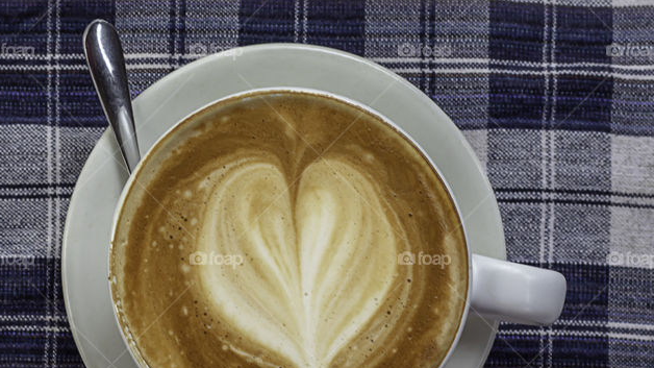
Input: Say the depth of the white saucer at pixel <100, 225>. Answer in metres.
Output: 0.389 meters
Input: Tell me the distance from the viewpoint to the white ceramic coffee cup at pixel <482, 290>. Answer in metres.
Output: 0.357 meters
Input: Is the distance from the camera to the point at <286, 255> greater than the distance to the point at <638, 176>?
Output: no
Input: Please tell me whether the point at <220, 180> or the point at <586, 324> is farther from the camera.
Output: the point at <586, 324>
Input: From this vantage point, how far off is the metal spoon at pixel <127, 142>? Answer in metres.
Output: 0.392 meters
Input: How far does the white saucer at pixel <100, 225> sit from the metal spoon at pixel <127, 142>? Answer in metres.
Output: 0.029 meters
